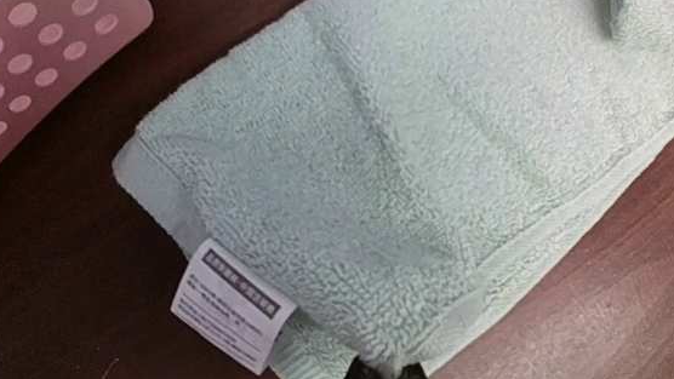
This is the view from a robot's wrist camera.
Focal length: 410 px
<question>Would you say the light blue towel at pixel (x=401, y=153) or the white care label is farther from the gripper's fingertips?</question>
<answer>The light blue towel.</answer>
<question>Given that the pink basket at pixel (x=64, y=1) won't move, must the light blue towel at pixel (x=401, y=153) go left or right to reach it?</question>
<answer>Left.</answer>
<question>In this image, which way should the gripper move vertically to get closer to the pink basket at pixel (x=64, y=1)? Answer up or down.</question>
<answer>Up.</answer>
